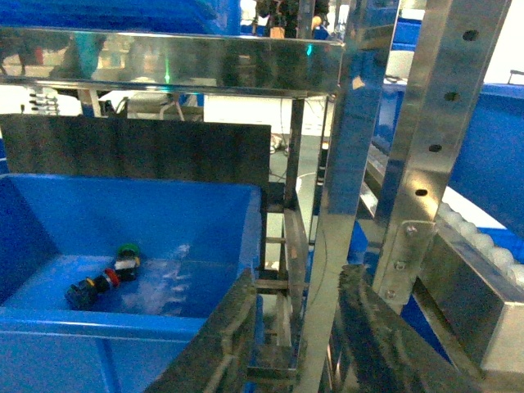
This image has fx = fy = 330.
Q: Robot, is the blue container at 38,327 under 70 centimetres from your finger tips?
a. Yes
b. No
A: a. Yes
